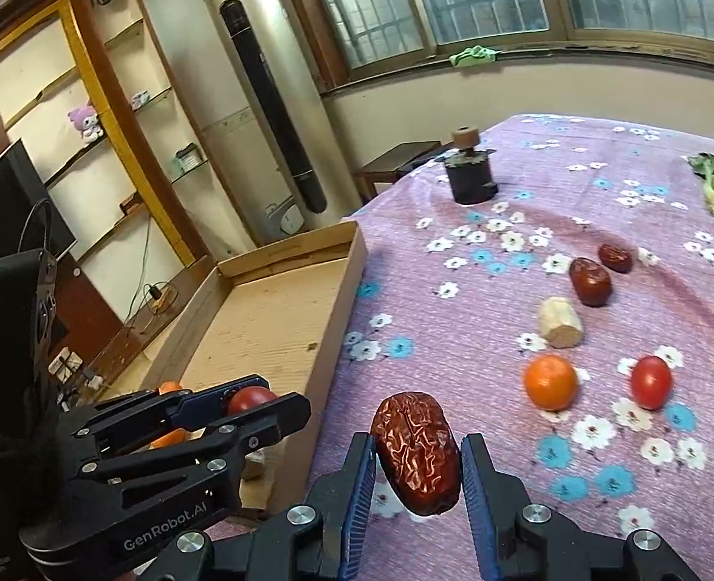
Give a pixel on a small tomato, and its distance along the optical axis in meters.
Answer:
[651, 382], 0.158 meters

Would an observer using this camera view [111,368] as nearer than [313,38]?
Yes

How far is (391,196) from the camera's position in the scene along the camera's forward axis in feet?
1.698

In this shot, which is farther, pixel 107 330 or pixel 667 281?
pixel 107 330

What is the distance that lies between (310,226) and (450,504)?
7.164 feet

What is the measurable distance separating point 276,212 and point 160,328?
1.028 m

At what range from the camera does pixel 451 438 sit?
0.112m

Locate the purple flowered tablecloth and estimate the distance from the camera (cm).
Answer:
(709,476), 11.4 cm

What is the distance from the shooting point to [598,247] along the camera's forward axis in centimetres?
27.4

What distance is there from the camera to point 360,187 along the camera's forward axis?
225.7 centimetres

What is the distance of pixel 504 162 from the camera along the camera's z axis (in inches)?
20.15

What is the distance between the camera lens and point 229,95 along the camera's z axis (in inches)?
72.30

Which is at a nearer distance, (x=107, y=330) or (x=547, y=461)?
(x=547, y=461)

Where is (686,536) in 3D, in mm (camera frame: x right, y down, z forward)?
(161, 117, 99)

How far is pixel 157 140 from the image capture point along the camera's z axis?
175.0cm

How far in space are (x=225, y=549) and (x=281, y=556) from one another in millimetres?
17

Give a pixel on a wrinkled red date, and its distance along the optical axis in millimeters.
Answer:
(417, 461), 105 millimeters

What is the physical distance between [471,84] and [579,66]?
47.7cm

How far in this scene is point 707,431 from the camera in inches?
5.25

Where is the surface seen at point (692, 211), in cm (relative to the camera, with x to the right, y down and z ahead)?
(35.7, -10.7, 28.2)
